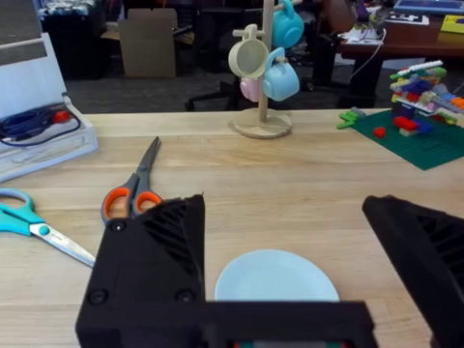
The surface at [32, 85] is 0.081 m above the table.
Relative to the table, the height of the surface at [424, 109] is 0.047 m.
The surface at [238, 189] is 0.000 m above the table.
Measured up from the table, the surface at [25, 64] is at 0.115 m.
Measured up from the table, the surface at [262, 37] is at 0.146 m.
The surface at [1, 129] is 0.046 m above the table.
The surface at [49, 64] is 0.106 m above the table.
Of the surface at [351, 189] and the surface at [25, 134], the surface at [25, 134] is higher.
